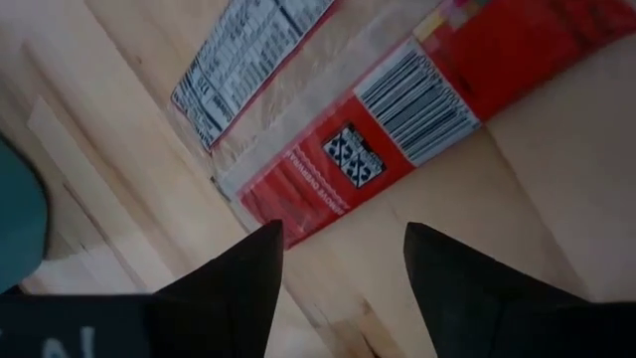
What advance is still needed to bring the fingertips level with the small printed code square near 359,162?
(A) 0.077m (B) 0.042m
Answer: B
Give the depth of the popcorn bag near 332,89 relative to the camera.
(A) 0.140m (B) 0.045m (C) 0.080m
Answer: A
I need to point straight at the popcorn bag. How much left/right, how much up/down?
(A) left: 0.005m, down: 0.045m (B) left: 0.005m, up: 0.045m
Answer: B
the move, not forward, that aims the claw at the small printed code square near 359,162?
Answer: right: 0.007m, up: 0.014m
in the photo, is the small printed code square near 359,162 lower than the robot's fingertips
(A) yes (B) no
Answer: B
